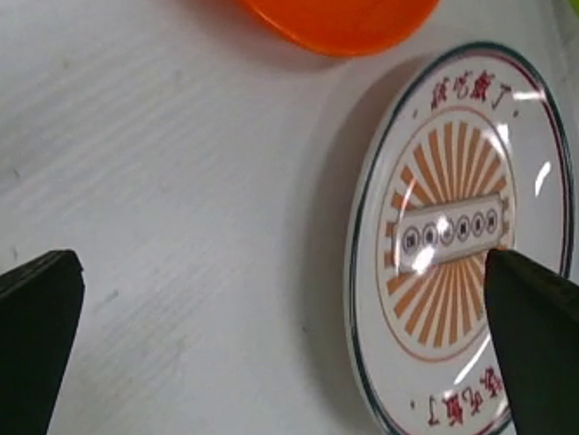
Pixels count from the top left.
- So how far away from us is point 141,113 in this picture?
[A] 119 mm
[B] 191 mm
- [B]
- So how far away from us is point 192,312 in this picture?
[A] 405 mm
[B] 109 mm
[C] 781 mm
[D] 210 mm
- [D]
- So how far away from us is point 58,187 in this picture?
[A] 378 mm
[B] 177 mm
- [B]
- So how far away from us is point 379,251 in this picture?
[A] 1302 mm
[B] 264 mm
[C] 765 mm
[D] 449 mm
- [B]
- So how far away from us is point 343,324 in this picture?
[A] 2701 mm
[B] 261 mm
[C] 568 mm
[D] 1239 mm
- [B]
- So how far away from us is point 409,413 in this picture?
[A] 279 mm
[B] 64 mm
[C] 582 mm
[D] 134 mm
- [A]
- the depth at point 186,354?
[A] 317 mm
[B] 140 mm
[C] 211 mm
- [C]
- How far from point 343,324 is point 186,354?
[A] 40 mm
[B] 130 mm
[C] 235 mm
[D] 72 mm
- [D]
